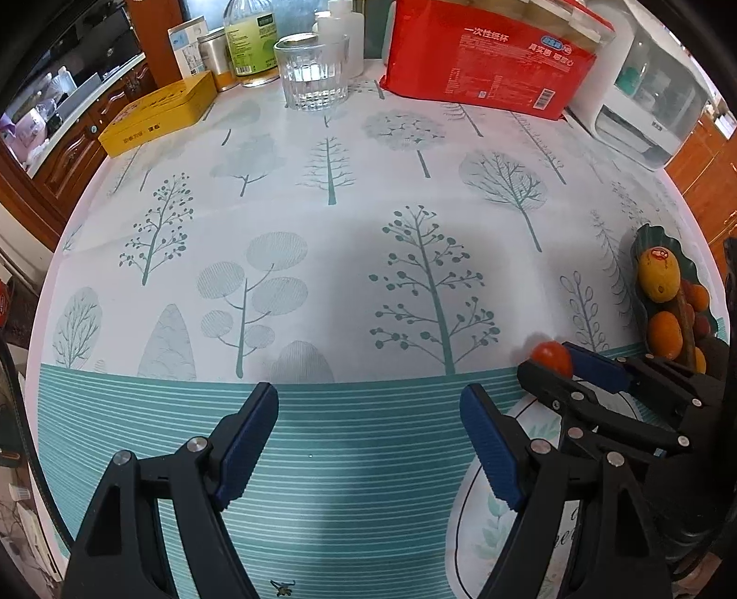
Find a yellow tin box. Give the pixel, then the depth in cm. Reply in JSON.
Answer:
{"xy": [158, 113], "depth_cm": 24.0}

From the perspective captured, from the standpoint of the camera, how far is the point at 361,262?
0.19 m

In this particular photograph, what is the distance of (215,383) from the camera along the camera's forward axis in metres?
0.15

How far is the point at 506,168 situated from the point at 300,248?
0.21 m

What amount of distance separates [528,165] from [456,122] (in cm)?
9.4

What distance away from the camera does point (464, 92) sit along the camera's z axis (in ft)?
0.90

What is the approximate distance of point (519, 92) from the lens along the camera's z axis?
26.4 cm

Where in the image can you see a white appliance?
(647,99)

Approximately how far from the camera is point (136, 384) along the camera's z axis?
0.15m

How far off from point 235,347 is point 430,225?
0.16 m

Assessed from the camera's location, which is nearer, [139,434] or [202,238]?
[139,434]

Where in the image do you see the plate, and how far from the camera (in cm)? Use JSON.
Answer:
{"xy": [489, 532], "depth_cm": 12.0}

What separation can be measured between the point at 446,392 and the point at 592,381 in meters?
0.10

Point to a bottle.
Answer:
(250, 38)

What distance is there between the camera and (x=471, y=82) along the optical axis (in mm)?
257

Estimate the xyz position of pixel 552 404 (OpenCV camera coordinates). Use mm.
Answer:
(93, 52, 116)

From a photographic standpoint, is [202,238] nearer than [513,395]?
No

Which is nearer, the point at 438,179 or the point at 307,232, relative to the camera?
the point at 307,232

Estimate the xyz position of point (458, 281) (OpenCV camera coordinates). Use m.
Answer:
(0.061, -0.012, 0.187)

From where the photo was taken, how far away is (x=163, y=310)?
17.2cm

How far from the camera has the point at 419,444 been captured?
0.477 feet

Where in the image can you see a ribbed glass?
(314, 71)
